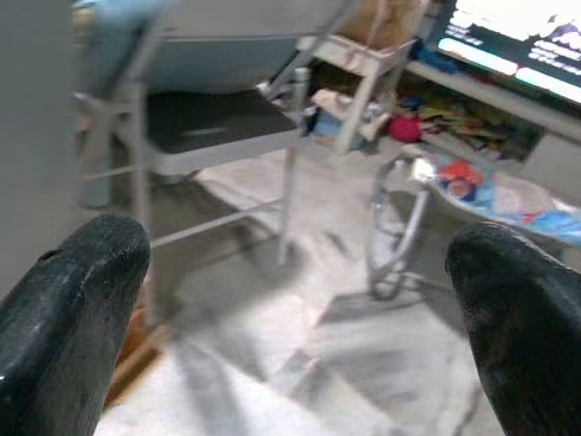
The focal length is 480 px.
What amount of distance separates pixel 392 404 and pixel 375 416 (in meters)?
0.053

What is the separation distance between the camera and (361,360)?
1076 millimetres

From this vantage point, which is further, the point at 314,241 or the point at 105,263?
the point at 314,241

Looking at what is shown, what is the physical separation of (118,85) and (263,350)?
60.3 cm

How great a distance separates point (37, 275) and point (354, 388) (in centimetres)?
102.3

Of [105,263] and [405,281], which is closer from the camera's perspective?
[105,263]

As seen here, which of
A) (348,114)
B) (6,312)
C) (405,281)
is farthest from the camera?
(348,114)

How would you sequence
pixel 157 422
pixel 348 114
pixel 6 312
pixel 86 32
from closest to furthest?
pixel 6 312, pixel 86 32, pixel 157 422, pixel 348 114

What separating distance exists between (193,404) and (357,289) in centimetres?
54.0

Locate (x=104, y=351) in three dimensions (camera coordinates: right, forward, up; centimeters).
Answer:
(-3.1, 7.8, -2.2)

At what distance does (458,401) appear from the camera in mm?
1065

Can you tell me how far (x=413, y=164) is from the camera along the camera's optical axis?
1.315 metres

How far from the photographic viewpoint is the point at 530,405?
0.077 m

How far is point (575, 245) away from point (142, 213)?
0.921 m

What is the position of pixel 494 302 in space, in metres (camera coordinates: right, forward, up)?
(0.035, 0.085, -0.015)

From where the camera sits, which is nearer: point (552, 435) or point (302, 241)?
point (552, 435)

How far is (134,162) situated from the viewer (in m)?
0.834

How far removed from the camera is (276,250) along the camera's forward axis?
129.1cm

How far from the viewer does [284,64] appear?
1038 mm

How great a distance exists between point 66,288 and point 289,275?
46.20 inches

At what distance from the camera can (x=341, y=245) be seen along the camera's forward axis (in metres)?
1.382

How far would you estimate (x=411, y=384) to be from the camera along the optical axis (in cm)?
106.6

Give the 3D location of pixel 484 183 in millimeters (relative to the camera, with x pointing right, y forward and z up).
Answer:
(618, 1574, 112)
